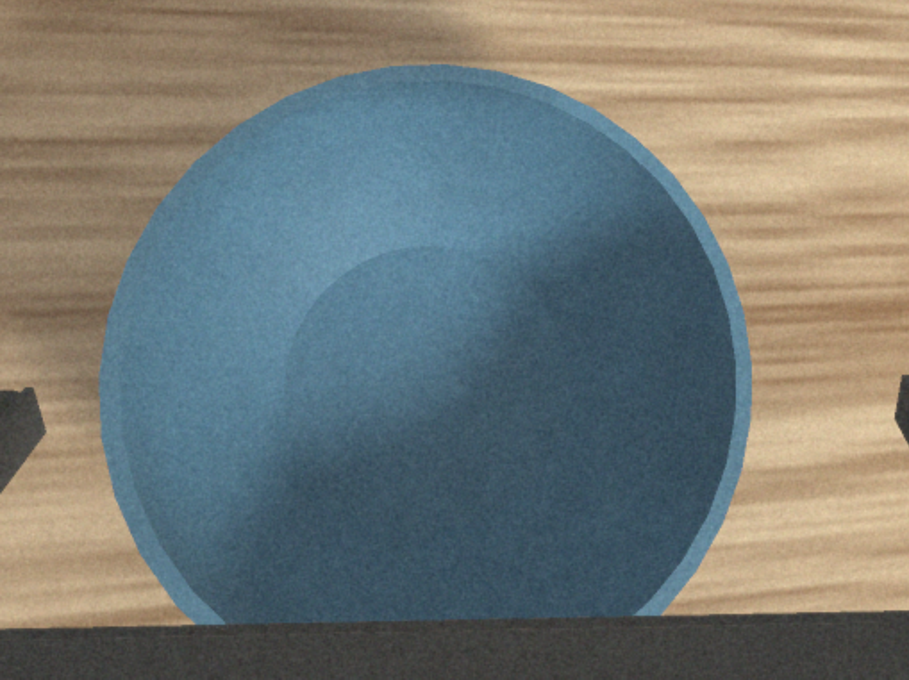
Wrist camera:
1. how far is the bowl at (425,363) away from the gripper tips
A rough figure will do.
3 inches.
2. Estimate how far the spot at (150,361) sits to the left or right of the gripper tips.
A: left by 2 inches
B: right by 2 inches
A
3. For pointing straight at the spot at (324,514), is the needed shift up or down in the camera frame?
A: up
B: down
B
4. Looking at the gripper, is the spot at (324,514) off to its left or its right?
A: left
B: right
A
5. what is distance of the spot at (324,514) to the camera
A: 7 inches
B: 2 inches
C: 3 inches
A
